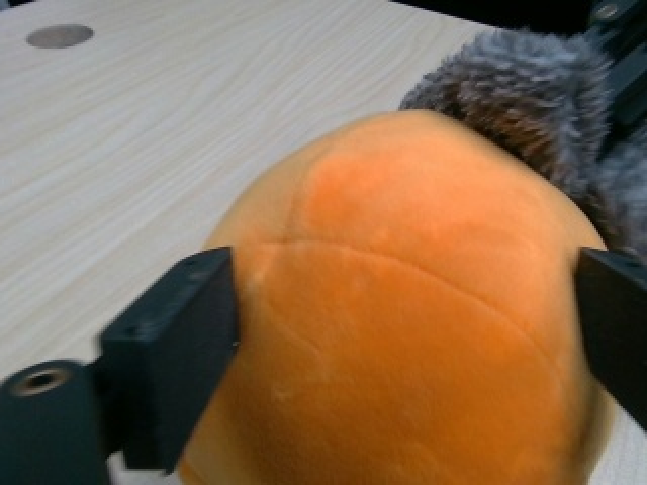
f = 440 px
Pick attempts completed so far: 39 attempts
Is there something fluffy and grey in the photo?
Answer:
Yes, there is something fluffy and grey.
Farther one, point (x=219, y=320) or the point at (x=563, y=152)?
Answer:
The point at (x=563, y=152) is the farther one.
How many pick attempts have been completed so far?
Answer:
39 attempts
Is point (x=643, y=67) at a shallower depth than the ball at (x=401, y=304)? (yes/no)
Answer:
No.
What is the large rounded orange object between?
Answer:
The gripper's two black jaws
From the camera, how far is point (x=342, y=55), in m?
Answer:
Maybe 0.369 m.
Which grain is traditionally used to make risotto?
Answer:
Rice
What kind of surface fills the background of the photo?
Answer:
A pale wood-grain tabletop
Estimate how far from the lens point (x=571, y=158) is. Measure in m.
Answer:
0.118 m, roughly.
